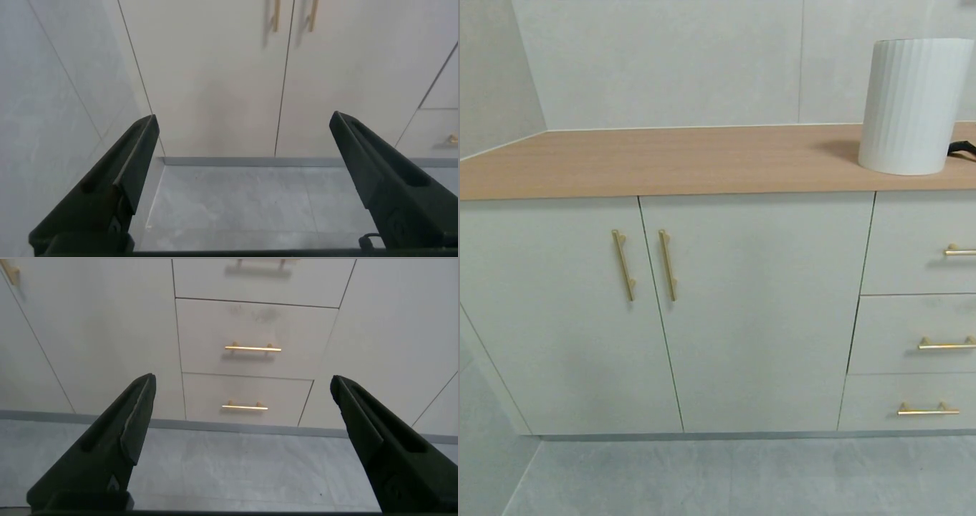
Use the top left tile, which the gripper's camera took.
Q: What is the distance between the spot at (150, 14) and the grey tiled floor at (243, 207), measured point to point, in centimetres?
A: about 65.2 centimetres
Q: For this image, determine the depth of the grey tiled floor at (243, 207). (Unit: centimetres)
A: about 80.7 centimetres
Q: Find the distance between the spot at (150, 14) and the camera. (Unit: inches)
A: about 21.0 inches
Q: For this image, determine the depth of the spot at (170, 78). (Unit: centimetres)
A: about 63.9 centimetres
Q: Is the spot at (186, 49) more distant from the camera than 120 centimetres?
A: no
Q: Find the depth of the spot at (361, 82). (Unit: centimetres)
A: about 62.1 centimetres
